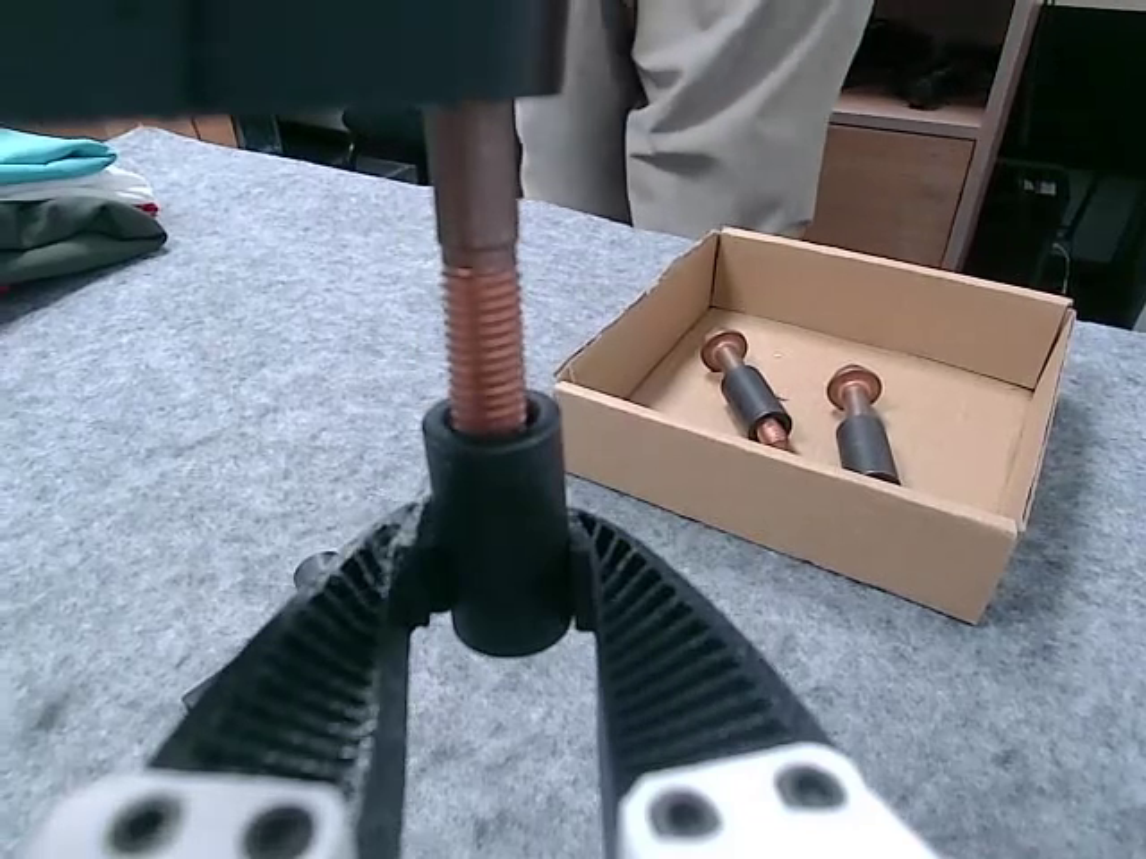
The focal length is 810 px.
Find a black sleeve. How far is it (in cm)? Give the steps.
Location: (498, 527)
Edge pixels: (422, 532), (568, 520)
Span in pixels = √((568 - 422)² + (532 - 520)²) = 146 px
Actual span ≈ 2.2 cm
Depth = focal length · actual span / span in pixels = 810 · 2.2 / 146 = 12.2 cm
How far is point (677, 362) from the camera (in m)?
0.361
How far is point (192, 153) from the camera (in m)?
0.626
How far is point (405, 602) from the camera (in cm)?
11.2
